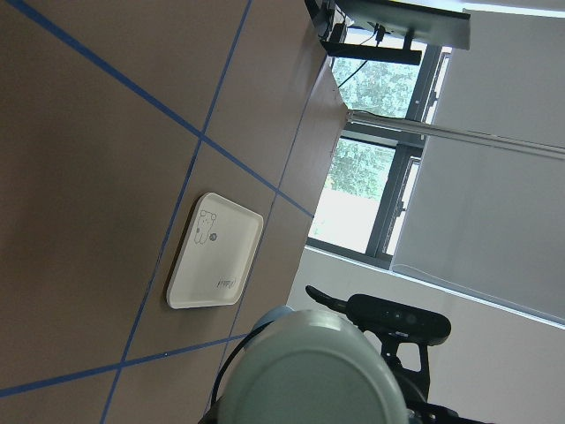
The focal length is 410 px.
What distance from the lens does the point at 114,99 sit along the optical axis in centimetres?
50.7

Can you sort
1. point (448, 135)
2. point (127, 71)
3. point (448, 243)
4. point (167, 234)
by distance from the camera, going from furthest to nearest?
point (448, 243)
point (448, 135)
point (167, 234)
point (127, 71)

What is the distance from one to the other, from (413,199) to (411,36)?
1.436 meters

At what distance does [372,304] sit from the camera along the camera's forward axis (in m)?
0.360

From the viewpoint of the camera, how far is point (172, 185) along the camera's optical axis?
66.0cm

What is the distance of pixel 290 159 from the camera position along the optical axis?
1.088 m

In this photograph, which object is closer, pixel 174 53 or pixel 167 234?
pixel 174 53

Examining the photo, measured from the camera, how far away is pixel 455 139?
4.376ft

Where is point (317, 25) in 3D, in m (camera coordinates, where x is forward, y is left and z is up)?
(1.162, -0.099, 0.535)

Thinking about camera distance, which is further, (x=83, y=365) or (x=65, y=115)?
(x=83, y=365)

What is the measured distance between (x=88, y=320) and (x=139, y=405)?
261 mm

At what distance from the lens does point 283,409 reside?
17.2 cm

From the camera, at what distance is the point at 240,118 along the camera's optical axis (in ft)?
2.610

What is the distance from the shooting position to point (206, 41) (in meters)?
0.638

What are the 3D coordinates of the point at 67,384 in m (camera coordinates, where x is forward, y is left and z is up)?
(0.563, 0.297, -0.236)

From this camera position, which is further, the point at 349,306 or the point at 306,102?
the point at 306,102

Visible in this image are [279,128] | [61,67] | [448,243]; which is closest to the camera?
[61,67]

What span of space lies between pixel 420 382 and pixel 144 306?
47.9 centimetres

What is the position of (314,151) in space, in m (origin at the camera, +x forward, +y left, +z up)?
(1.239, -0.097, 0.188)

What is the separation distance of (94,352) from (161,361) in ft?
0.649

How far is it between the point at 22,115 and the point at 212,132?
13.50 inches

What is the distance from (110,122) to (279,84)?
0.476 metres

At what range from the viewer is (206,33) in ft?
2.076
